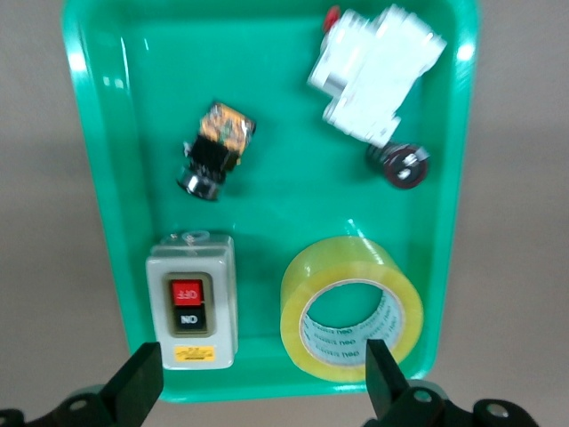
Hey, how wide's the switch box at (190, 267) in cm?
My estimate is 5.9cm.
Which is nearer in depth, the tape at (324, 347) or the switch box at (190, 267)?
Going with the switch box.
